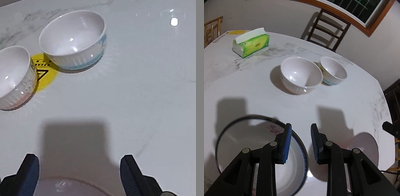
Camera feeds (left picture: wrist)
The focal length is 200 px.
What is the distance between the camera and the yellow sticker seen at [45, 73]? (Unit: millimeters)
About 355 millimeters
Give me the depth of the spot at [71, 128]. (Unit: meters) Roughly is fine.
About 0.28 meters
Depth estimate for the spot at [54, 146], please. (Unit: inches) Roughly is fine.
About 11 inches
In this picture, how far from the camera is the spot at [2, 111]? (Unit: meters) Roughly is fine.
About 0.33 meters
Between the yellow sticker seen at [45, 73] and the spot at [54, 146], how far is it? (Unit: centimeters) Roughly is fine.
About 15 centimeters
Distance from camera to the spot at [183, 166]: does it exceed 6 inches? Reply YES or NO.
YES
